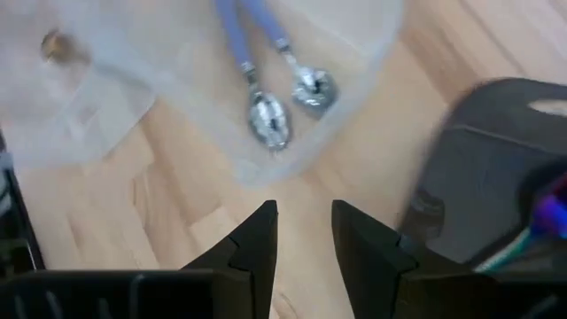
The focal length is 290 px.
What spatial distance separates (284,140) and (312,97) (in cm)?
4.6

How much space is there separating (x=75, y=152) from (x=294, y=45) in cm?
28.5

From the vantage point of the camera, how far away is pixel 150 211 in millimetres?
299

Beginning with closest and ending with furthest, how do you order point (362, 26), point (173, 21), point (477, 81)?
point (477, 81) < point (362, 26) < point (173, 21)

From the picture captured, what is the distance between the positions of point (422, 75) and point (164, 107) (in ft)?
0.819

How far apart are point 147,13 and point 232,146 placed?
192mm

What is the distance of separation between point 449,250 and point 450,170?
60 mm

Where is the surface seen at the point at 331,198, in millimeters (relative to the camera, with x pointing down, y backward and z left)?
(31, -243, -42)

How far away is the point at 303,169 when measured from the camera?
0.253m

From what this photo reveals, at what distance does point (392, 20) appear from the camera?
0.242 m

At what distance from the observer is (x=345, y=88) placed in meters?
0.249

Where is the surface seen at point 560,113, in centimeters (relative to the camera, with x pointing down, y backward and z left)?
(-3.4, -20.2, -19.8)

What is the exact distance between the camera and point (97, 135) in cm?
33.0

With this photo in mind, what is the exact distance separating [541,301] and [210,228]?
0.869 feet

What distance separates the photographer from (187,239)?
0.283 m

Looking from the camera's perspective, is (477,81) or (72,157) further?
(72,157)

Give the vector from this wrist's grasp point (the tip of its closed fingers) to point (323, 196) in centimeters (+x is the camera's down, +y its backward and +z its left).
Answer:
(1.1, -13.6, -2.5)

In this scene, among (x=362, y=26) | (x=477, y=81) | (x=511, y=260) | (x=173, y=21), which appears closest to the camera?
(x=511, y=260)

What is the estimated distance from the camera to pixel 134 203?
30.6 centimetres

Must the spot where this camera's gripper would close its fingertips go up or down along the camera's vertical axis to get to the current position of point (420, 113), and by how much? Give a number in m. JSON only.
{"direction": "up", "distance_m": 0.057}

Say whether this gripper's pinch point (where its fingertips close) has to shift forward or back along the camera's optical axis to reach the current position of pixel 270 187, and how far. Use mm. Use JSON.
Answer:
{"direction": "forward", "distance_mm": 151}

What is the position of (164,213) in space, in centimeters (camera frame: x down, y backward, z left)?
(5.3, -29.4, 12.1)

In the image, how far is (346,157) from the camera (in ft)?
0.796

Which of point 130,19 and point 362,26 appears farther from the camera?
point 130,19

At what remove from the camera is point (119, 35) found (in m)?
0.333

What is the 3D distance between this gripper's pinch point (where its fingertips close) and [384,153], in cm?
14.7
